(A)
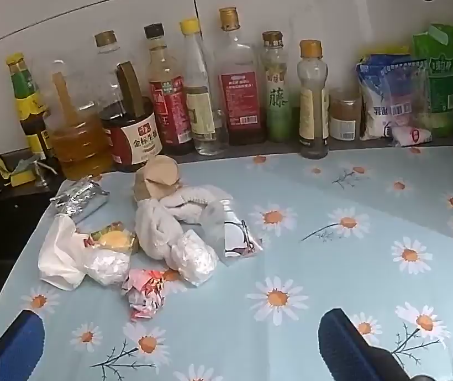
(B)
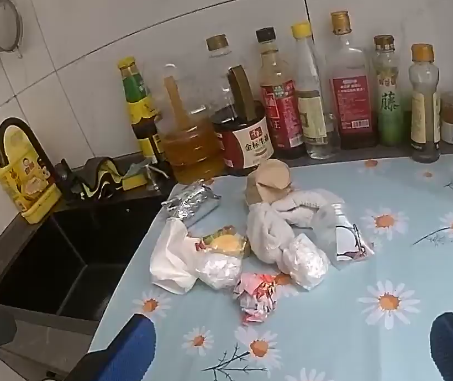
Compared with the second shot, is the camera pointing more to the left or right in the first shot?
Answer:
right
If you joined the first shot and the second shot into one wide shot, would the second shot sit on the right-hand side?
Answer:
no
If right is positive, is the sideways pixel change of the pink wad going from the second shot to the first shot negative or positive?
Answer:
negative
